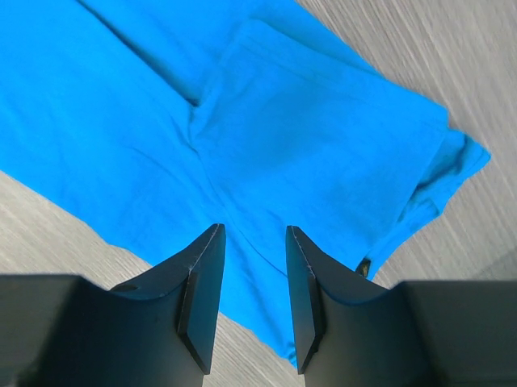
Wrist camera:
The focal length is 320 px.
Moving straight along its axis, the tool tip reaches the level of the cloth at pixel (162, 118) after 100 mm.
To center on the cloth, the arm must translate left.
